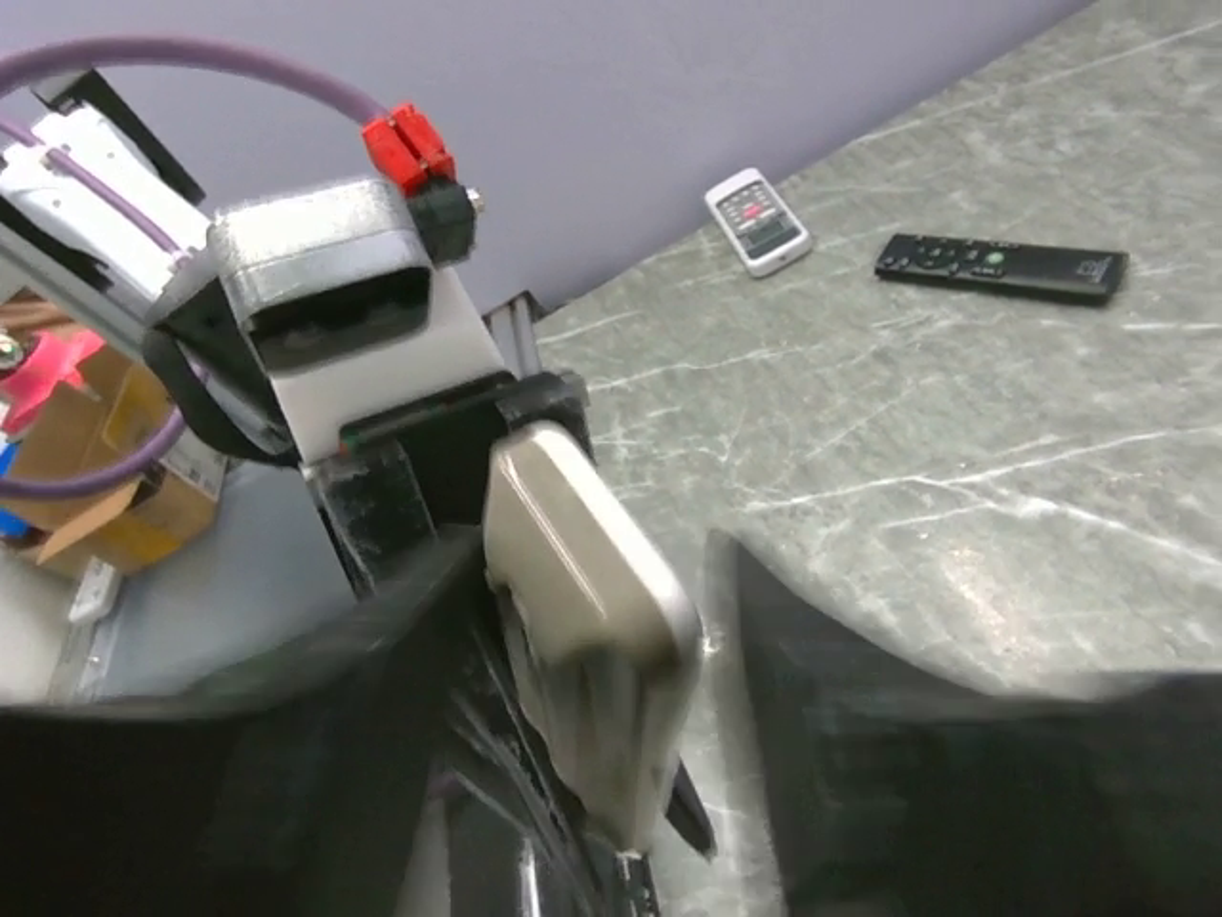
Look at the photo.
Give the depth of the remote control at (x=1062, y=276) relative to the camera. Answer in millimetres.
460 millimetres
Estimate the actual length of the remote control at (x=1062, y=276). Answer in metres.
0.151 metres
